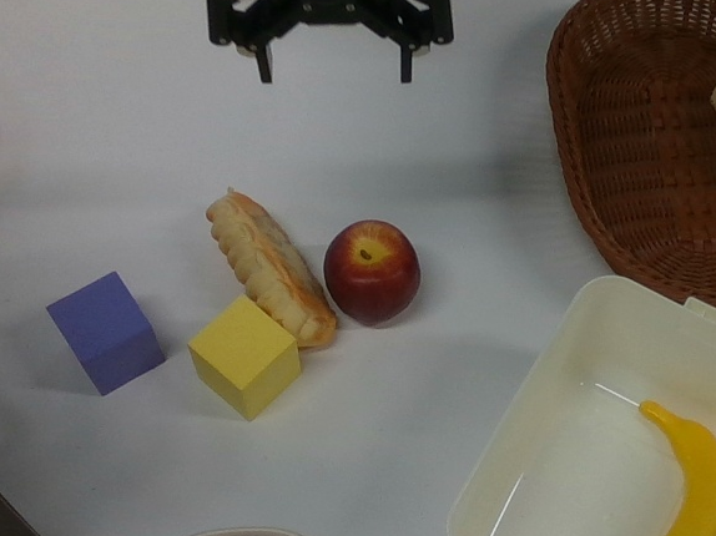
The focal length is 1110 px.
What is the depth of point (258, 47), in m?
0.705
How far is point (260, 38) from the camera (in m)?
0.696
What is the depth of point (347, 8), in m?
0.659
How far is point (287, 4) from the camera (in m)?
0.666
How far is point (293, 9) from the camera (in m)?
0.659
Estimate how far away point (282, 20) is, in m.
0.671
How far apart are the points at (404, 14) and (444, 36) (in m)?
0.032
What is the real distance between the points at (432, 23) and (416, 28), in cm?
1.9
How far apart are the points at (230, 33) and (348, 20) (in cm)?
7.8
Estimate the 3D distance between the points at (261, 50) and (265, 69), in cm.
1.9
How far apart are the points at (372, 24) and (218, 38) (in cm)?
9.8
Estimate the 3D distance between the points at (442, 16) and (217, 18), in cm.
13.7
